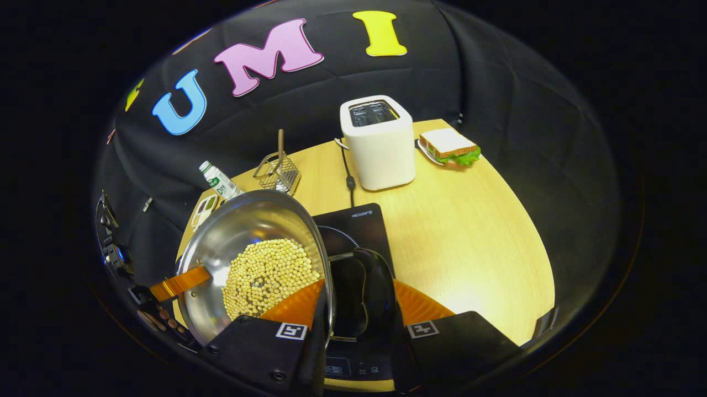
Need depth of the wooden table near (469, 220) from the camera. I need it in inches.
Roughly 10.9 in.
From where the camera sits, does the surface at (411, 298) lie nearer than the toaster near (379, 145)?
Yep.
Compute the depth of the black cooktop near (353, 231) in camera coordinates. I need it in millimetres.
Roughly 286 mm.
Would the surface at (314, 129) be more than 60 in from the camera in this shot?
Nope.
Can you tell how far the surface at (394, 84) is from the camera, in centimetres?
Roughly 54.9 cm.
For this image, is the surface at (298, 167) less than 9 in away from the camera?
Nope.
